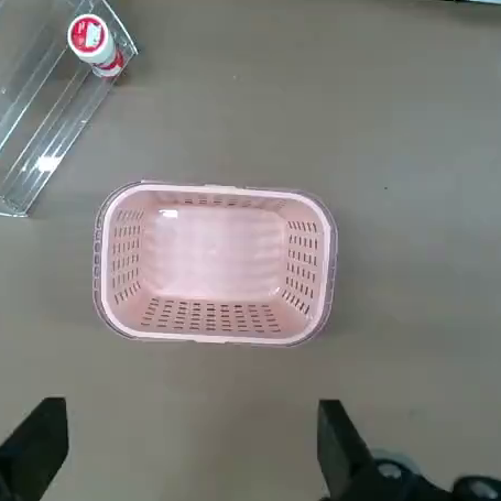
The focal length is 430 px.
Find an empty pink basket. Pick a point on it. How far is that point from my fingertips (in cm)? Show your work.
Where the fingertips would meet: at (195, 405), depth ~ 15.6 cm
Empty pink basket: at (216, 335), depth ~ 55.4 cm
Ahead = object depth - fingertip depth = 55.4 - 15.6 = 39.8 cm
Right of the fingertips ~ 0.7 cm
Down from the fingertips ~ 3.8 cm
Straight-line distance = sqrt(ahead**2 + right**2 + down**2) = sqrt(39.8**2 + 0.7**2 + 3.8**2) = 40.0 cm
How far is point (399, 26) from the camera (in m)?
0.669
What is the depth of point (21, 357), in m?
0.720
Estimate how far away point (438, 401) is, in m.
0.746
